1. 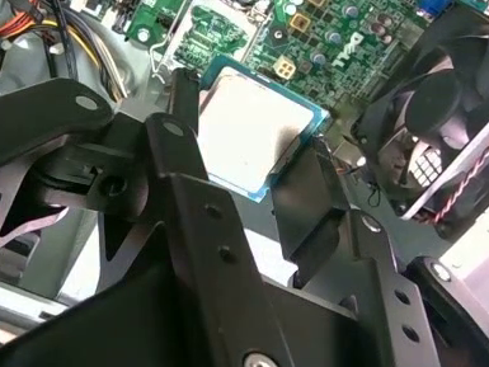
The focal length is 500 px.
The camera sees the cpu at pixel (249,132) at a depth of 14.8 centimetres.
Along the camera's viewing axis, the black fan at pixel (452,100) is 24.0 centimetres out.
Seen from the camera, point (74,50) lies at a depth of 32.5 centimetres.
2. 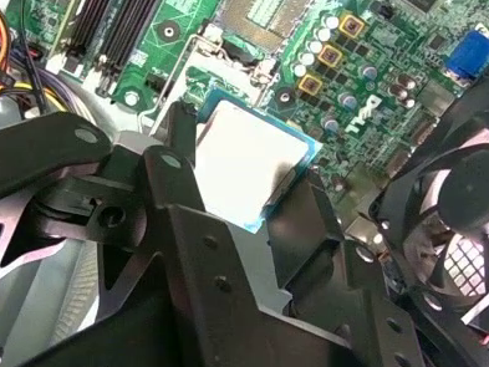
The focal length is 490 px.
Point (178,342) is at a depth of 7.1 centimetres.
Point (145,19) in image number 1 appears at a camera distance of 31.5 centimetres.
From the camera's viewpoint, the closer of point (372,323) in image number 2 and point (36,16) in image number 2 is point (372,323) in image number 2.
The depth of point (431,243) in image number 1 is 24.7 centimetres.
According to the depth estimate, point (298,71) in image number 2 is 27.2 centimetres from the camera.
